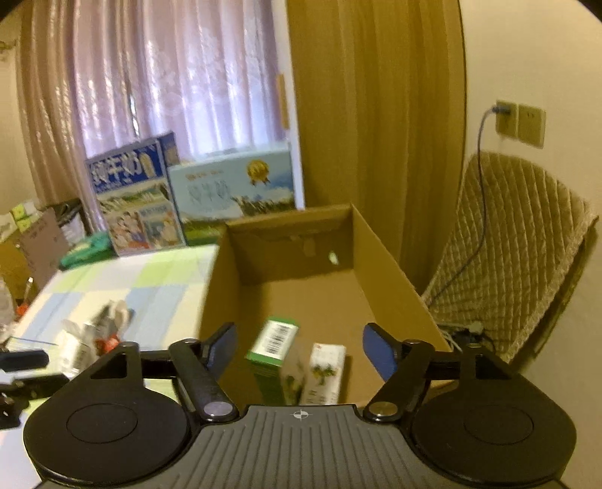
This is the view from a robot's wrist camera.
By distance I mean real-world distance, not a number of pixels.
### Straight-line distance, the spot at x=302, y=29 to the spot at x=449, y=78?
They're about 0.424 metres apart.

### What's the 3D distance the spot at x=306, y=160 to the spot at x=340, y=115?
They're about 0.150 metres apart.

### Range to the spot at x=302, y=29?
Somewhere near 0.515 metres.

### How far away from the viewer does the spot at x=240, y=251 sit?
Approximately 0.472 metres.

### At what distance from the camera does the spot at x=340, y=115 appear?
Maybe 0.644 metres.

